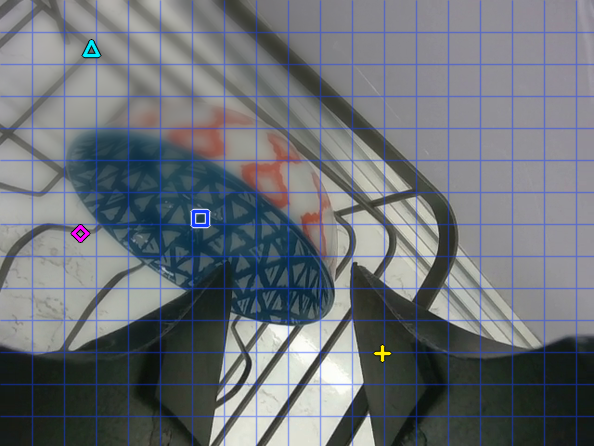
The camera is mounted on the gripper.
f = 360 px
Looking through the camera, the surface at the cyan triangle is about 20.9 cm away.
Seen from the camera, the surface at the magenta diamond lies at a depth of 20.7 cm.
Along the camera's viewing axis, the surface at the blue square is 18.9 cm out.
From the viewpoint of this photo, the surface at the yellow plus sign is 9.4 cm away.
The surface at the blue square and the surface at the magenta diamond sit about 7.6 cm from each other.
